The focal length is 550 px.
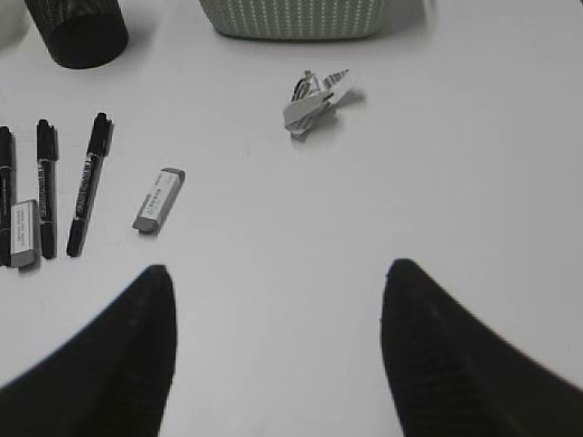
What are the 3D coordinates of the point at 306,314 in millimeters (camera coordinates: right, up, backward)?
(9, -61, -355)

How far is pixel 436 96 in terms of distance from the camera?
46.0cm

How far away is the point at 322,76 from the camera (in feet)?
1.586

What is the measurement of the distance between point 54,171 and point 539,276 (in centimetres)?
36.4

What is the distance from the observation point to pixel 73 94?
1.596 ft

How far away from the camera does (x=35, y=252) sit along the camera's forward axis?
1.272 feet

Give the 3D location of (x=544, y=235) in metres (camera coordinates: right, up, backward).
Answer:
(0.172, -0.011, -0.379)

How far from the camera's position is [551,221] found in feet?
1.260

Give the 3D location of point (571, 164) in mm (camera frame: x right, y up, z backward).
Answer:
(208, 40, -412)

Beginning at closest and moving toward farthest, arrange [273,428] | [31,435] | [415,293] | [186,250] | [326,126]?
[31,435] → [415,293] → [273,428] → [186,250] → [326,126]

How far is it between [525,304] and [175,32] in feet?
1.293

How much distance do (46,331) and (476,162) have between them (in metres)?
0.324

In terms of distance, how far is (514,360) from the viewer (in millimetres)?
83

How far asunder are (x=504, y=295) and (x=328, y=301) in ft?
0.365

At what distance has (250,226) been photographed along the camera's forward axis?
0.395m

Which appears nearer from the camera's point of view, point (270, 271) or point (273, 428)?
point (273, 428)

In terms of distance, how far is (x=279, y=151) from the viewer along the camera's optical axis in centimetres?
43.5

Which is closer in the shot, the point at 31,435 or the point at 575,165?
the point at 31,435

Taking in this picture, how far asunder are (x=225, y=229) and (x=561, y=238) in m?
0.231

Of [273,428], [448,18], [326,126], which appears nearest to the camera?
[273,428]

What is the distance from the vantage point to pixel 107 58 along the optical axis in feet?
1.659

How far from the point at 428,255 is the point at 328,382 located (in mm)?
110

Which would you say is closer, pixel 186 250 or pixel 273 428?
pixel 273 428
